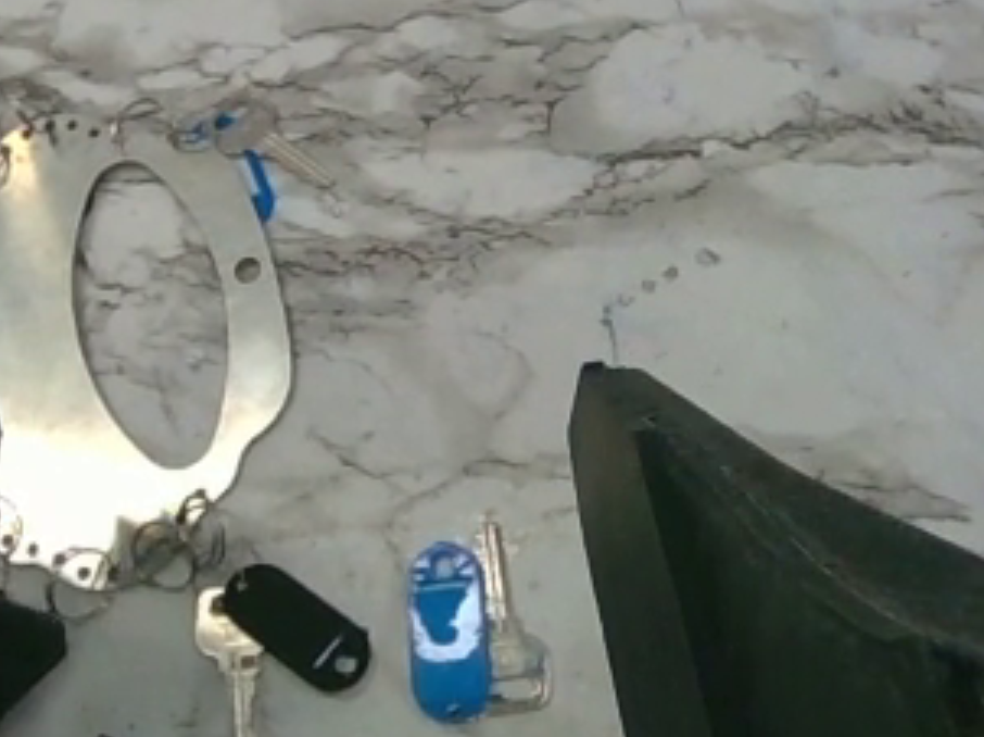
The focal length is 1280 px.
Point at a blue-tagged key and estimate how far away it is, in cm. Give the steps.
Pixel: (451, 611)
Edges: (444, 542), (454, 721)
Size in the image = √((454 − 444)² + (721 − 542)²) = 179 px
Physical size ≈ 4.9 cm
Distance = focal length × physical size / size in the image = 1280 × 4.9 / 179 = 35.0 cm
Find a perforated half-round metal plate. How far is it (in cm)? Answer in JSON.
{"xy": [79, 487], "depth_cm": 41.1}
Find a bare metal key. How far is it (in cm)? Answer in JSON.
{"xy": [219, 637], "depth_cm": 37.8}
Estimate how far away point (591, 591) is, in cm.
35.7
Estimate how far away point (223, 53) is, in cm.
46.9
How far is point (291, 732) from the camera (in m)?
0.362
